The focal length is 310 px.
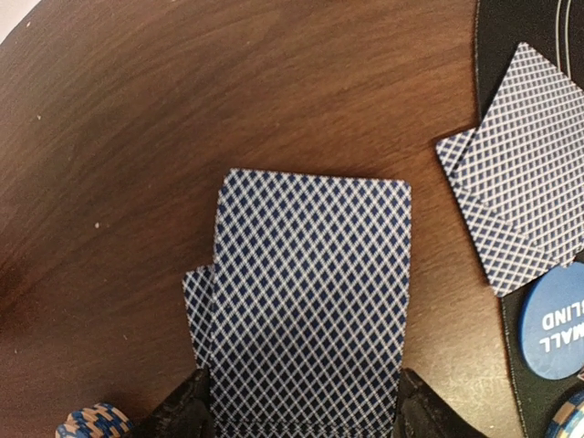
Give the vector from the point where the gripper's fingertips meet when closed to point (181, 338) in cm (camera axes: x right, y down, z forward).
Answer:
(-5.1, -0.6, 2.5)

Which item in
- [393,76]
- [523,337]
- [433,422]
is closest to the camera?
[433,422]

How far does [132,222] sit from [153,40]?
0.336 ft

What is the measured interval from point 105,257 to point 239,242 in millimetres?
82

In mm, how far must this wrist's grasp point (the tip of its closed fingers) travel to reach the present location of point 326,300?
31

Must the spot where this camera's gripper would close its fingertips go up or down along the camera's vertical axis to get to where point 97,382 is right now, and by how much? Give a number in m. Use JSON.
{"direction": "down", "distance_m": 0.029}

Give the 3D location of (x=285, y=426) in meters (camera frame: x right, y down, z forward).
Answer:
(-0.005, 0.064, 0.086)

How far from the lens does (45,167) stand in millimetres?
143

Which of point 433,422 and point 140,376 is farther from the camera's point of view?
point 140,376

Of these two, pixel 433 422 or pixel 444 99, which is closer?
pixel 433 422

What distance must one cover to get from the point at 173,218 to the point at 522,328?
0.482 ft

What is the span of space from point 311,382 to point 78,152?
0.536 ft

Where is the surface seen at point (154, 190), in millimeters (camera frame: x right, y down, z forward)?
(-65, -17, 126)

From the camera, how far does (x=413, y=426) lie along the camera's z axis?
2.88 inches

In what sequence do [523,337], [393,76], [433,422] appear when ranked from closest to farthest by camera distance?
1. [433,422]
2. [523,337]
3. [393,76]

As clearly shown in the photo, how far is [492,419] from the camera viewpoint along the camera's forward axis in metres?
0.093

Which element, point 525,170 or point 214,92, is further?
point 214,92

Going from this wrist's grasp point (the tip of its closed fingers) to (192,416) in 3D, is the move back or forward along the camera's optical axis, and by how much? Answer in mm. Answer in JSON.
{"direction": "back", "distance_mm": 17}

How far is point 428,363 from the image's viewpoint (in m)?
0.101

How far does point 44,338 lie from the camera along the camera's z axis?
133 millimetres

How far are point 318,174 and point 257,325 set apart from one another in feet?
0.193

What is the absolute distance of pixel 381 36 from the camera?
11.5 centimetres

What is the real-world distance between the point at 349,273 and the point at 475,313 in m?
0.054

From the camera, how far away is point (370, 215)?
9.7 cm

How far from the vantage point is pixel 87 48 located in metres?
0.148

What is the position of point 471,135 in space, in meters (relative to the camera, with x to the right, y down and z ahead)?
(0.066, -0.036, 0.102)

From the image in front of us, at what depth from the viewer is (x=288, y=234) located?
97 mm
